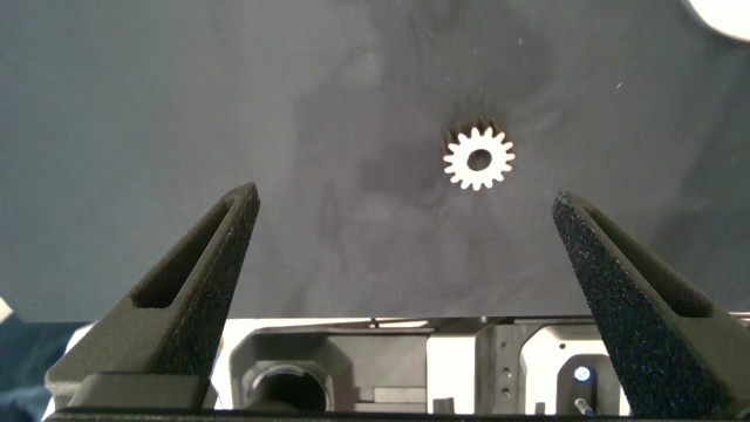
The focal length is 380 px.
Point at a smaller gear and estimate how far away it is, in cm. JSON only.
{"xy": [481, 157], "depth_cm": 23.9}
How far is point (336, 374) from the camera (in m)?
0.431
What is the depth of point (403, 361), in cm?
42.9
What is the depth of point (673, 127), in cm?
23.8
